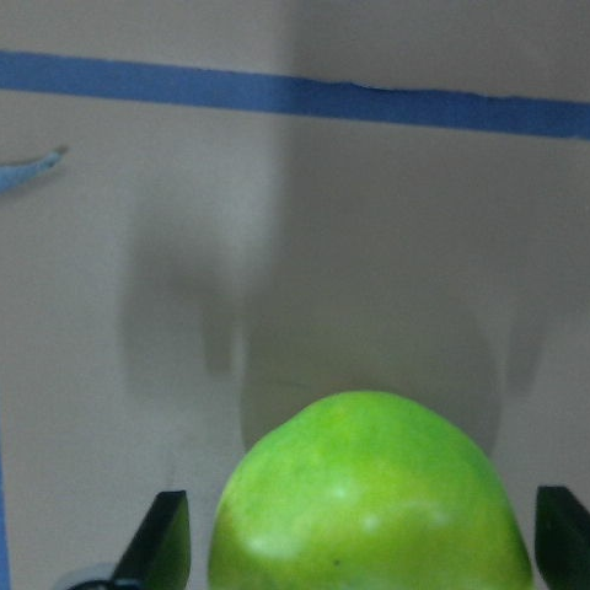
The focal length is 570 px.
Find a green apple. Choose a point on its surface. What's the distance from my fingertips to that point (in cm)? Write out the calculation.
Where the fingertips would meet: pixel (358, 501), depth ≈ 16.0 cm
Green apple: pixel (370, 492), depth ≈ 14.4 cm
Ahead = object depth - fingertip depth = 14.4 - 16.0 = -1.6 cm
Right of the fingertips ≈ 0.2 cm
Down from the fingertips ≈ -0.8 cm
Straight-line distance = √(ahead² + right² + down²) = √((-1.6)² + 0.2² + (-0.8)²) = 1.8 cm
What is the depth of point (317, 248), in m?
0.17
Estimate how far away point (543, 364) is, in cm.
17.9
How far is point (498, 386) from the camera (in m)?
0.18
